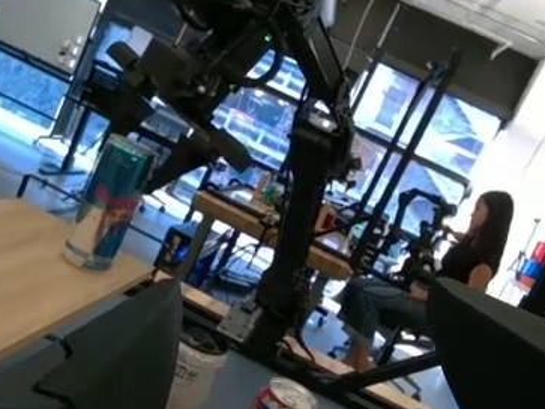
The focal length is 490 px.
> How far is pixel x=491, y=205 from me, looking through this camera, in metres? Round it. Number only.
2.59
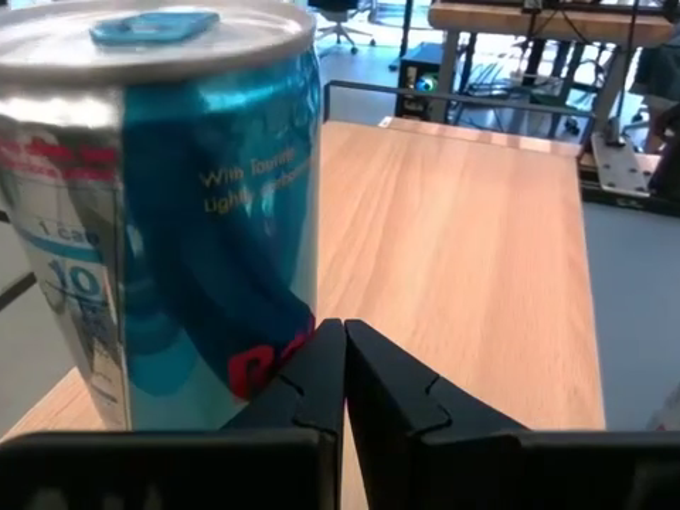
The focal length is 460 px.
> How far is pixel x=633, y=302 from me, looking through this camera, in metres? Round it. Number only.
0.46
